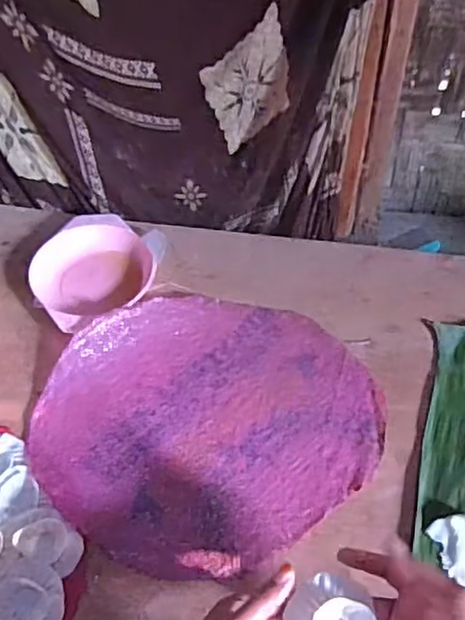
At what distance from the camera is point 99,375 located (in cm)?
67.8

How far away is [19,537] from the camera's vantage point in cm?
54.6

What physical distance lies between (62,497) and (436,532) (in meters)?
0.360

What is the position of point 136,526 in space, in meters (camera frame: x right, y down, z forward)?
(-0.094, 0.214, 0.569)

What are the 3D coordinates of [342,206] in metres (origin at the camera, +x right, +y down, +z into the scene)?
(0.143, -0.124, 0.861)

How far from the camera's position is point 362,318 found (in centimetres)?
74.1

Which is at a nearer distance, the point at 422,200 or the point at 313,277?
the point at 313,277

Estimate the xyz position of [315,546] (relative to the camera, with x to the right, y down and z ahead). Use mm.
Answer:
(77, 221, 541)

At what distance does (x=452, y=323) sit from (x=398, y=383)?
10.4cm

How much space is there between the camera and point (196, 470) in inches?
24.06

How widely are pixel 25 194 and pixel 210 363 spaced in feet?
1.244

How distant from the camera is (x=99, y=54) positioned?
726mm

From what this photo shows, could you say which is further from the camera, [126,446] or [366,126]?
[366,126]

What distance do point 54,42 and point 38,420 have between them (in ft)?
1.327

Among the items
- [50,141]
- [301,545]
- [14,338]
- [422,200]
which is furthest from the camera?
[422,200]

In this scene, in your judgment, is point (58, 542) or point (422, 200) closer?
point (58, 542)

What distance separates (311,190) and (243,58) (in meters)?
0.165

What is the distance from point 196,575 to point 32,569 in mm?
153

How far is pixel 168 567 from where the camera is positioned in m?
0.543

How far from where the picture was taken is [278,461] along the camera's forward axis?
0.615m

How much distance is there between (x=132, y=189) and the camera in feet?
2.808

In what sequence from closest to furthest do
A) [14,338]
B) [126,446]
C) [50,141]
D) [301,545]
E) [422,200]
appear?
[301,545]
[126,446]
[14,338]
[50,141]
[422,200]

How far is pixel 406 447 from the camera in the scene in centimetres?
62.2
